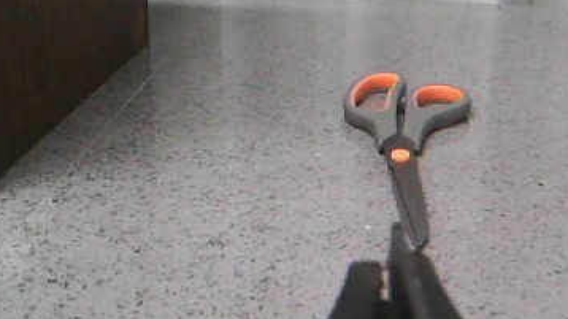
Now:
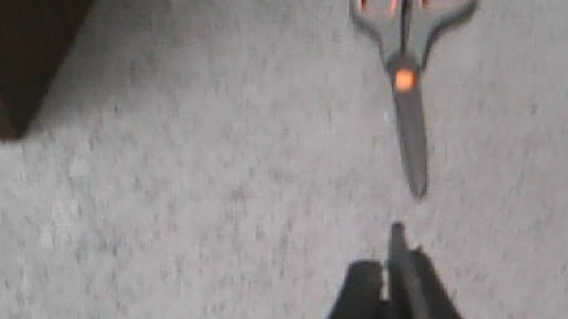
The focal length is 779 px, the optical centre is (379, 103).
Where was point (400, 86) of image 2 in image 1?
[396, 159]
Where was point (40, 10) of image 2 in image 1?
[23, 72]
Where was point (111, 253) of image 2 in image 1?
[62, 286]
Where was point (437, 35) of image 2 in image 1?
[433, 131]
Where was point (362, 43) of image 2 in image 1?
[355, 135]
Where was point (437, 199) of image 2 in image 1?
[441, 249]
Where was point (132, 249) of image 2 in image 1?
[86, 284]
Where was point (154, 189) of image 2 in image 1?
[120, 236]
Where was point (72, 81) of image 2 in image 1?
[44, 156]
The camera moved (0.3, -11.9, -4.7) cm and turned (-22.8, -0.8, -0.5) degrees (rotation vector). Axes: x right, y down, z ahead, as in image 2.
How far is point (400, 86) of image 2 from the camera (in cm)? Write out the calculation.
Same point in image 1: (396, 159)
Lens distortion: small
Corrected for the turn = (396, 159) rotated by (22.8, 0.8, 0.5) degrees = (409, -160)
Parallax in y = -160 − 86 = -246 px
Pixels from centre = -160 − 103 = -263 px
Depth = (focal length × move down − pixels from centre × move ahead) / parallax = (779 × (-11.9) − (-263) × (-4.7)) / (-246) = (-9270.1 − 1236.1) / (-246) = -10506.2 / (-246) = 42.7 cm
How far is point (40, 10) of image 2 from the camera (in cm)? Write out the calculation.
Same point in image 1: (23, 72)
Lens distortion: small
Corrected for the turn = (23, 72) rotated by (22.8, 0.8, 0.5) degrees = (2, -264)
Parallax in y = -264 − 10 = -274 px
Pixels from centre = -264 − 103 = -367 px
Depth = (focal length × move down − pixels from centre × move ahead) / parallax = (779 × (-11.9) − (-367) × (-4.7)) / (-274) = (-9270.1 − 1724.9) / (-274) = -10995 / (-274) = 40.1 cm
